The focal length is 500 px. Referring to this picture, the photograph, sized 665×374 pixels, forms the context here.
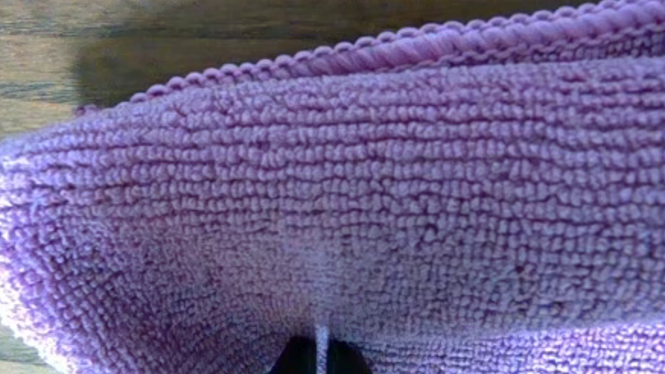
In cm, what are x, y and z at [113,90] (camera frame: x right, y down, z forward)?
(-3.7, -1.6, 8.3)

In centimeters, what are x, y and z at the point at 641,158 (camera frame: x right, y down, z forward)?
(4.2, -0.4, 6.9)

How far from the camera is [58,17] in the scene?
0.259 ft

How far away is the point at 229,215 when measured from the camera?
0.074 m

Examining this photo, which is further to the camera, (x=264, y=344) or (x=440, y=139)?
(x=264, y=344)

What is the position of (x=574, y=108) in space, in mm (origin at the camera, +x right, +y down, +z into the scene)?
(33, -11, 69)

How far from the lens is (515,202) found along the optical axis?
0.071 metres

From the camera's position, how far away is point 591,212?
0.233ft

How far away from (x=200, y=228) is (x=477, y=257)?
0.043 metres

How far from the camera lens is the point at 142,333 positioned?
0.282ft

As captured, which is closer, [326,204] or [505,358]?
[326,204]

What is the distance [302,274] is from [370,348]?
0.025 m

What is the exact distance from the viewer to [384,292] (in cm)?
8.1

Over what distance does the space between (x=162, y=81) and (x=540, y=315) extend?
0.074 meters

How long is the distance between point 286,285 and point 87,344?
36 mm

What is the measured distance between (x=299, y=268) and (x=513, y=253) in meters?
0.033

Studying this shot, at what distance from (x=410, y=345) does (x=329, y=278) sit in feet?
0.081

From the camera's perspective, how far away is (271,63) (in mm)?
77

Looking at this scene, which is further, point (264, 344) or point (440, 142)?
point (264, 344)

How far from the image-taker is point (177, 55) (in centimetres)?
8.0

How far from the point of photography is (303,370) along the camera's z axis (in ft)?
0.253
